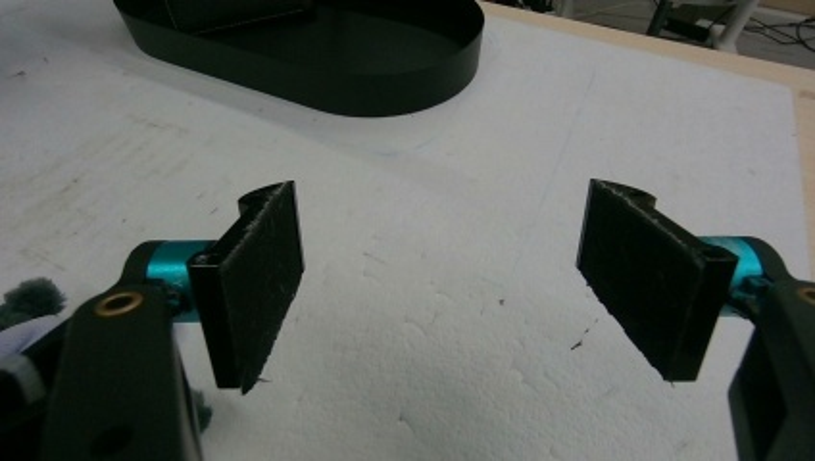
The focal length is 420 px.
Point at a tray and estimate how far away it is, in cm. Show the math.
Location: (358, 58)
Edges: (158, 58), (477, 58)
Span in pixels = 477 - 158 = 319 px
Actual span ≈ 23.3 cm
Depth = focal length · actual span / span in pixels = 420 · 23.3 / 319 = 30.7 cm
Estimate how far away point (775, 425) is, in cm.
6.1
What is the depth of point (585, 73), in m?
0.296
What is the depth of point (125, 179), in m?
0.228
